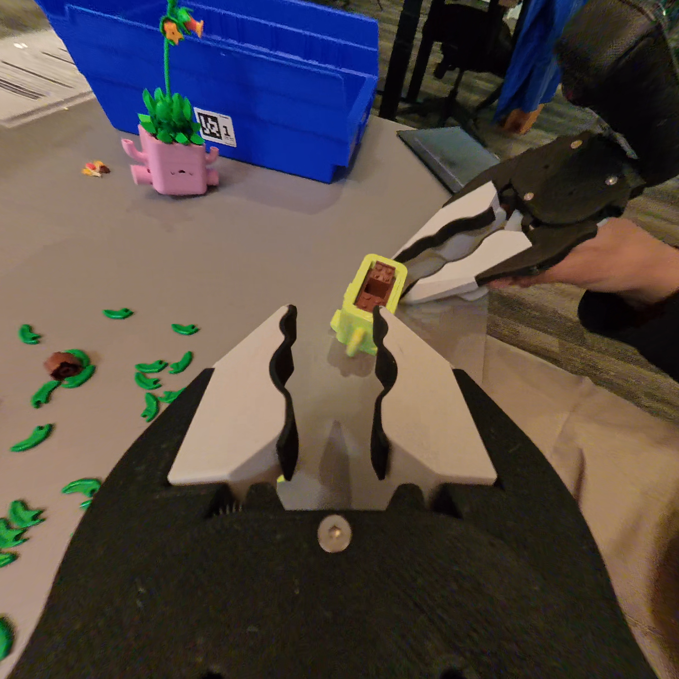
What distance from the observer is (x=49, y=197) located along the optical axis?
267mm

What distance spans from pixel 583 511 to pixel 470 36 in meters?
2.102

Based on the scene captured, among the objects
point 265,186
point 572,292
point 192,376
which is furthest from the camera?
point 572,292

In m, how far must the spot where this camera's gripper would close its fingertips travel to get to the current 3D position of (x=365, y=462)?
0.099

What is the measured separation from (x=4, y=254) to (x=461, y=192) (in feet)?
1.223

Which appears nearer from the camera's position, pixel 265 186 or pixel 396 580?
pixel 396 580

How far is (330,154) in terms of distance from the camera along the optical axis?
30.5 cm

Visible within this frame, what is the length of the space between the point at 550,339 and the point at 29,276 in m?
1.450

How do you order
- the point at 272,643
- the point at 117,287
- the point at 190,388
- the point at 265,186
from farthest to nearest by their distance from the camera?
the point at 265,186, the point at 117,287, the point at 190,388, the point at 272,643

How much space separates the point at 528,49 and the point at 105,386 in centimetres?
208.4

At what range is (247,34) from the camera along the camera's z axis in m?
0.385

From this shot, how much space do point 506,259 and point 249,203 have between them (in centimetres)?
25.0

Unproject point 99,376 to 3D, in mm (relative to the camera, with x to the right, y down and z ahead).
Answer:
(-159, 24, 189)

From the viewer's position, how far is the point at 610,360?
45.09 inches

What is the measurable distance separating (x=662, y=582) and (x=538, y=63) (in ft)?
6.642

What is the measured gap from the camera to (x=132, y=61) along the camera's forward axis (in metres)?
0.270

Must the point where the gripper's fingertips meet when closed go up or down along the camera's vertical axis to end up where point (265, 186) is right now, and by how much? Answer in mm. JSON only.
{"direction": "up", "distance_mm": 157}

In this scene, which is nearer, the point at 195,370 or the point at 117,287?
the point at 195,370

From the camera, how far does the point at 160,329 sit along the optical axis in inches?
8.37

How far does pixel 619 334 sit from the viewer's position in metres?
0.260

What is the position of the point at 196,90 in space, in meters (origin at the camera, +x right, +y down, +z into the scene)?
(-0.140, -0.245, 0.280)

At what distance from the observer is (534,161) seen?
0.672 ft

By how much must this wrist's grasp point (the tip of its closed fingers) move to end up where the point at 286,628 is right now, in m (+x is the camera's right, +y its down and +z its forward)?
(-0.007, 0.055, -0.113)

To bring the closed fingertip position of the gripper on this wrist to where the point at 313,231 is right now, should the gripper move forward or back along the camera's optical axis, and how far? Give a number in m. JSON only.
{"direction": "forward", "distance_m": 0.139}

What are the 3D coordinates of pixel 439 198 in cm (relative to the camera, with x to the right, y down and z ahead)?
(12.3, -17.5, 35.3)

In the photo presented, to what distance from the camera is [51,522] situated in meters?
0.147
